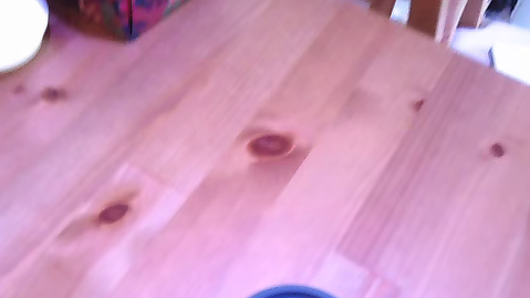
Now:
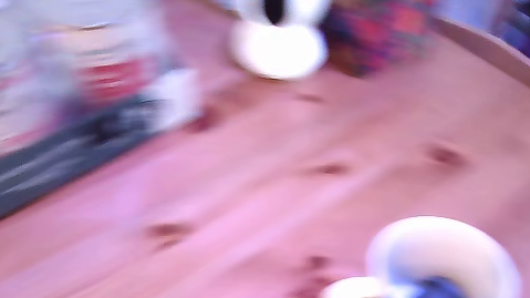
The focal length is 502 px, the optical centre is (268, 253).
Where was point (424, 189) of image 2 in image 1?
[253, 209]
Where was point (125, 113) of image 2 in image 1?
out of view
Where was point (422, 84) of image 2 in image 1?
[217, 32]
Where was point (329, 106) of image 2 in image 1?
[88, 102]
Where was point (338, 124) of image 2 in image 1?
[108, 130]
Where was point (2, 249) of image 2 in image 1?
out of view
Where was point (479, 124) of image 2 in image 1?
[307, 80]
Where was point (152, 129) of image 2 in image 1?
out of view
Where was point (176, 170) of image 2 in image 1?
out of view
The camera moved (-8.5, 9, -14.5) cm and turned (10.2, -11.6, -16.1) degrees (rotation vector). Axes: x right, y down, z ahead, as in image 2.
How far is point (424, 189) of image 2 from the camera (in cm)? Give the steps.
In image 1: (253, 209)
Lens distortion: small
Corrected for the turn = (253, 209) rotated by (-10.2, 11.6, 16.1) degrees = (355, 310)
Parallax in y = 310 - 189 = 121 px
Pixels from centre = 310 - 253 = 57 px
Depth = (focal length × move down - pixels from centre × move ahead) / parallax = (502 × 9 - 57 × (-14.5)) / 121 = (4518 - (-826.5)) / 121 = 5344.5 / 121 = 44.2 cm
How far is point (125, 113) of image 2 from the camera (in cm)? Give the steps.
In image 1: out of view, so can't triangulate
Depth by eye ≈ 42.6 cm
